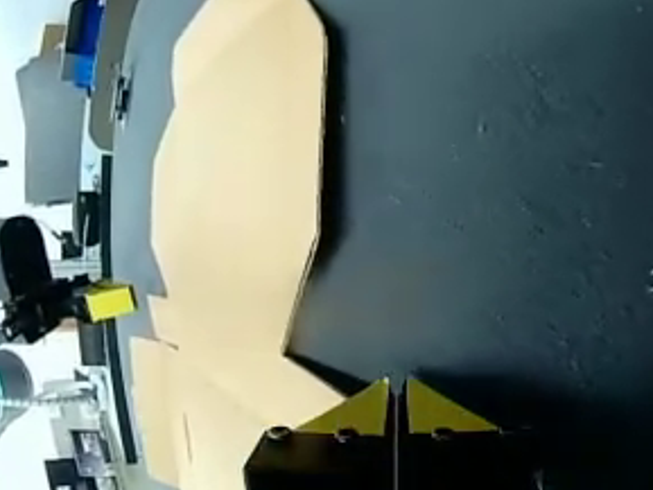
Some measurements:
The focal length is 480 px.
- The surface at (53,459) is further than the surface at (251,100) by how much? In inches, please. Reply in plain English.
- The depth gap between the surface at (251,100) and the farther surface at (53,459) is 98.6 in.
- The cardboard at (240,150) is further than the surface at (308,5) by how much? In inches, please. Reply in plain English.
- The depth gap between the surface at (308,5) and the farther cardboard at (240,150) is 1.9 in.
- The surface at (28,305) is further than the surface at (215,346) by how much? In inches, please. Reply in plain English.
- The depth gap between the surface at (215,346) and the farther surface at (28,305) is 5.3 in.
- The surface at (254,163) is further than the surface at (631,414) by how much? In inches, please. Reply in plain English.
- The depth gap between the surface at (631,414) and the farther surface at (254,163) is 4.8 in.
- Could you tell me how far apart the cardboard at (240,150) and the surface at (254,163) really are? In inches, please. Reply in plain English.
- Between the cardboard at (240,150) and the surface at (254,163), the distance is 0.7 in.
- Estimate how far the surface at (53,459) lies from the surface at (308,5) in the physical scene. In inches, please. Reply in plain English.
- Straight-line distance, the surface at (308,5) to the surface at (53,459): 140.7 in.
